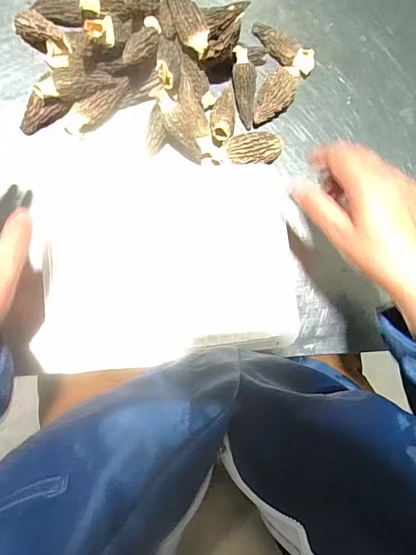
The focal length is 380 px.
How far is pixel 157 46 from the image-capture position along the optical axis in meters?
0.406

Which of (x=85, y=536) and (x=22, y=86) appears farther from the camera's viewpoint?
(x=22, y=86)

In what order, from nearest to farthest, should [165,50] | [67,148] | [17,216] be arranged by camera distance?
[17,216] < [165,50] < [67,148]

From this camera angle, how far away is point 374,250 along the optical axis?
0.296 meters

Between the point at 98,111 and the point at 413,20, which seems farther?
the point at 413,20

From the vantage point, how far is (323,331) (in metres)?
0.446

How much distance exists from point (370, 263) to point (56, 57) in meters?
0.385

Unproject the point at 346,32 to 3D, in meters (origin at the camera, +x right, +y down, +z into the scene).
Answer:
(0.177, -0.312, 0.482)

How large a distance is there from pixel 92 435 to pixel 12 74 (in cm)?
41.4

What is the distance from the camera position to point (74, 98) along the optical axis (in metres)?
0.399

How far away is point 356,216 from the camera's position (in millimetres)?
303

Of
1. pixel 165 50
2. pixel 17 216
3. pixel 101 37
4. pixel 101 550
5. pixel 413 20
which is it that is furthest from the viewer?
pixel 413 20

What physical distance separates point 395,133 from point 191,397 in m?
0.434

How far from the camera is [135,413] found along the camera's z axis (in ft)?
0.747

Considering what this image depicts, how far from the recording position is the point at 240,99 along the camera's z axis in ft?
1.433

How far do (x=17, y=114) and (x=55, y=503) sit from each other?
405mm

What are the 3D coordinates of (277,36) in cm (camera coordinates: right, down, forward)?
(8.4, -29.0, 45.5)

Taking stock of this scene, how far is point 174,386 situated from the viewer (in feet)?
0.807

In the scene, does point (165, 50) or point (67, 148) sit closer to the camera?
point (165, 50)

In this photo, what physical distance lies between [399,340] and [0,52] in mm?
510

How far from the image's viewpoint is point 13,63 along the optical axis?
1.411ft

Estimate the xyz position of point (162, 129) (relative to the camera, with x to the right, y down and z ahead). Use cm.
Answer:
(-4.9, -16.0, 40.9)

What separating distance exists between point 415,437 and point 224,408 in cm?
12.6
